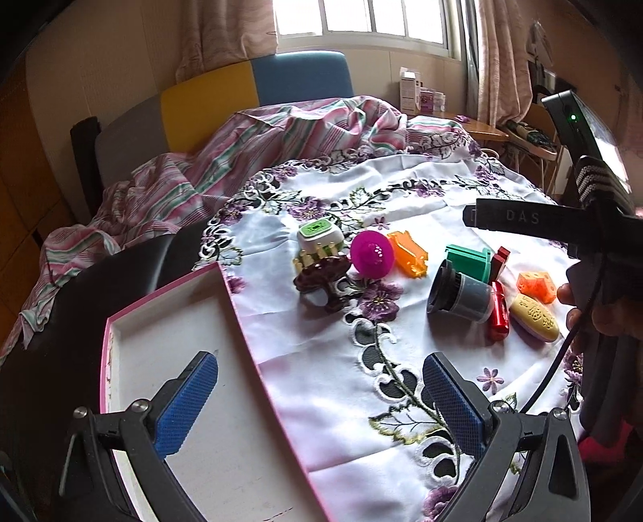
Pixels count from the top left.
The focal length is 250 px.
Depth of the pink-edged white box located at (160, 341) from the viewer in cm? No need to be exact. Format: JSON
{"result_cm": 24}

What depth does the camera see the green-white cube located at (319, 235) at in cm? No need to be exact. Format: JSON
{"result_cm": 28}

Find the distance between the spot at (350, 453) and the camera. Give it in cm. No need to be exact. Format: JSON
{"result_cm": 16}

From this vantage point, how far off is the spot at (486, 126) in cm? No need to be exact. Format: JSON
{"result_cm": 82}

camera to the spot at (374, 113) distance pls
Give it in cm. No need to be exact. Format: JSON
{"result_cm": 56}

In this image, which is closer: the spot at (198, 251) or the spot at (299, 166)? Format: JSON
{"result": "spot at (198, 251)"}

